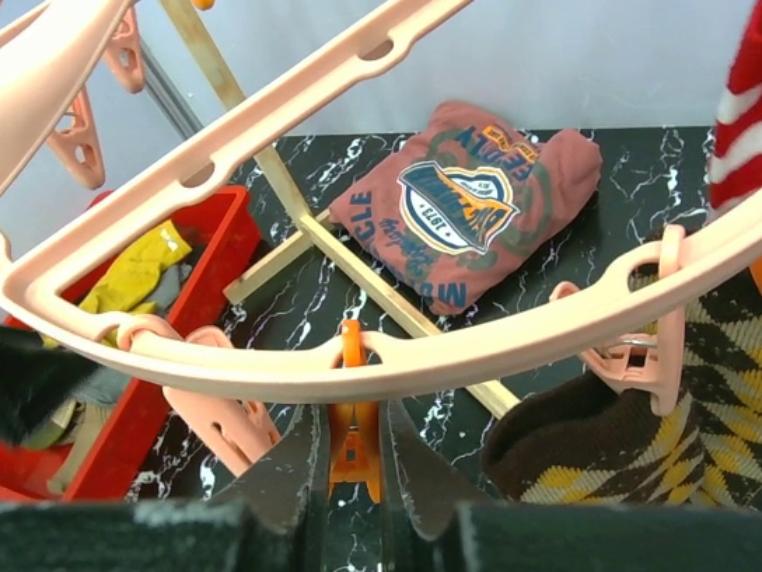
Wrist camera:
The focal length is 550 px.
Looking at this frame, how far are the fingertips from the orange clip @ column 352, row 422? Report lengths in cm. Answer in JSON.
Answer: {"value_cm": 2.5}
